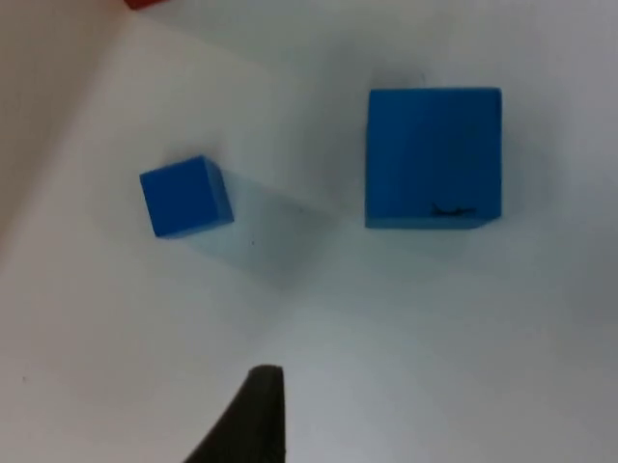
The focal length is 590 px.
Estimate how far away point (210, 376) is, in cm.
26.8
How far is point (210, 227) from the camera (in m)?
0.262
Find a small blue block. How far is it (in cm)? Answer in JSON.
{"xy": [185, 195], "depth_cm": 24.7}
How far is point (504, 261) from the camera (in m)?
0.265
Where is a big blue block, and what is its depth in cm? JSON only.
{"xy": [435, 139], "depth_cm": 22.0}
